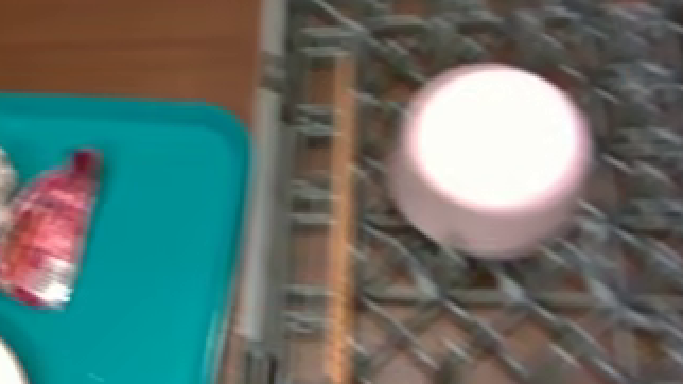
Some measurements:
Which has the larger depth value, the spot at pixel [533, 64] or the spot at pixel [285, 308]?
the spot at pixel [533, 64]
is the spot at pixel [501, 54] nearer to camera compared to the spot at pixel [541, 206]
no
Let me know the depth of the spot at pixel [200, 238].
~506 millimetres
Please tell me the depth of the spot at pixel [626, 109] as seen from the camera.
~521 millimetres
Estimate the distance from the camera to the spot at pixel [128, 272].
~497 millimetres
